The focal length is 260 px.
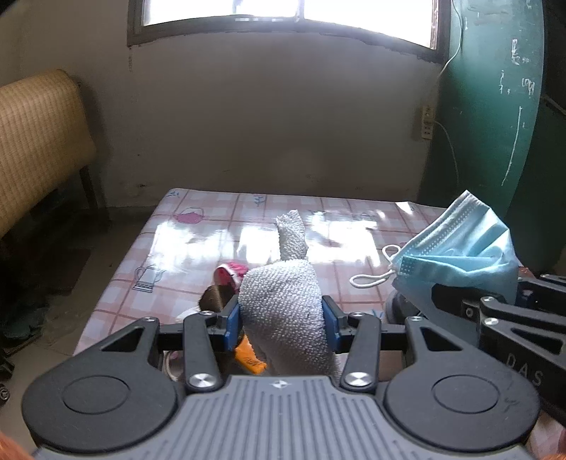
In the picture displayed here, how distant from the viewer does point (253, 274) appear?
0.137 m

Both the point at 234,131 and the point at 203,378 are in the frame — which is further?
the point at 234,131

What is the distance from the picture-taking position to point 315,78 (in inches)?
35.73

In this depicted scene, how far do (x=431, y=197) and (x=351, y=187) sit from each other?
0.413 m

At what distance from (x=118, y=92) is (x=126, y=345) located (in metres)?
1.195

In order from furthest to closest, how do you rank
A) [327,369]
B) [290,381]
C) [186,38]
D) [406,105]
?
[406,105] → [186,38] → [327,369] → [290,381]

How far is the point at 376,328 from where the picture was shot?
0.089 m

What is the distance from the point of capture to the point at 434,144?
106.3 cm

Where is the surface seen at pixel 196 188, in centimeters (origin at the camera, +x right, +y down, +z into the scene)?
(-39.4, -24.9, 114.7)

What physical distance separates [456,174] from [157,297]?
1.152 m

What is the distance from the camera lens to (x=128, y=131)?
3.086ft

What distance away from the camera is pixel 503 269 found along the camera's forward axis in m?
0.099

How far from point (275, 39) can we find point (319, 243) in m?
0.857

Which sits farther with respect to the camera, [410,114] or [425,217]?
[410,114]

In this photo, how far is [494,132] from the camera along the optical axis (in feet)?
2.150

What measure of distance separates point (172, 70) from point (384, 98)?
897mm

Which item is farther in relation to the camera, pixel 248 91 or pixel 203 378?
pixel 248 91

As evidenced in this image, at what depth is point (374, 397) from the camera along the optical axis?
0.173 ft

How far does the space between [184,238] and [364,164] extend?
95.9 centimetres

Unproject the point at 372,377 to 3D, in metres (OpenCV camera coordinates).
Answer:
(0.024, 0.036, 0.061)

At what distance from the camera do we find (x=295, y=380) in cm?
6.1

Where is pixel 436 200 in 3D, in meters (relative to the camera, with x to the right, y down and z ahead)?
(0.734, -0.202, 1.103)

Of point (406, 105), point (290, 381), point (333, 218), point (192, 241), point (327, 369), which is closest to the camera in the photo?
point (290, 381)
